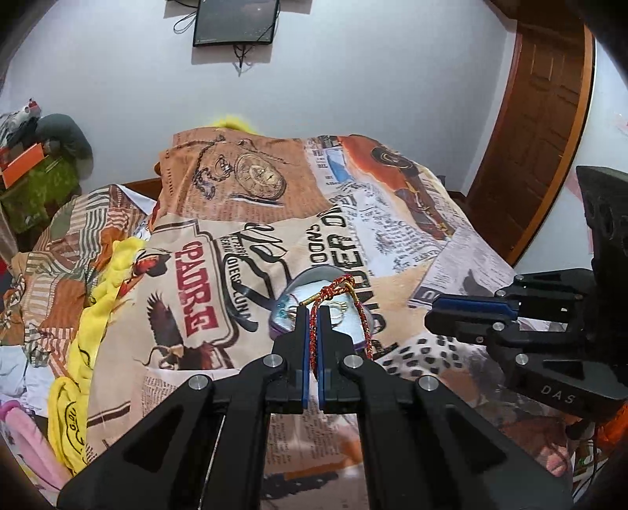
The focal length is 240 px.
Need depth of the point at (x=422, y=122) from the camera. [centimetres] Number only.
143.0

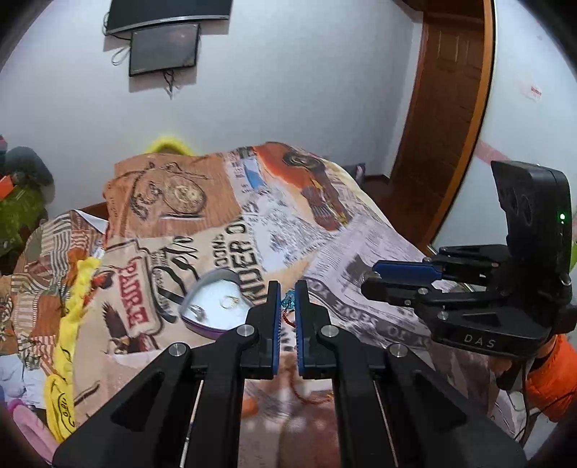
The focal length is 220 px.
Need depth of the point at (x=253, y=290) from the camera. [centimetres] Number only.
32.8

